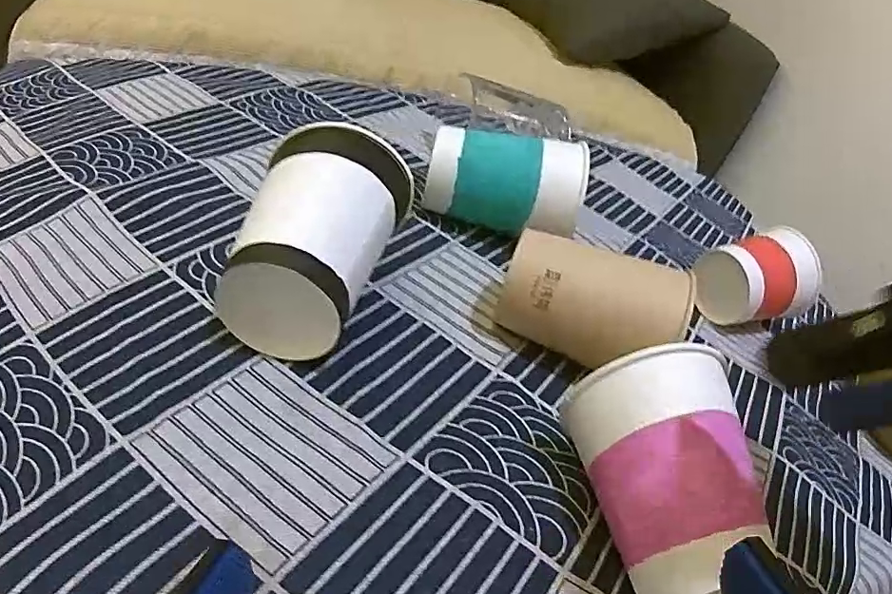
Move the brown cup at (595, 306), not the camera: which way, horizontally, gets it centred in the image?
left
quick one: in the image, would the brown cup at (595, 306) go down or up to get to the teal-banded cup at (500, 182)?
up
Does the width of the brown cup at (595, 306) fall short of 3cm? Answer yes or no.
no
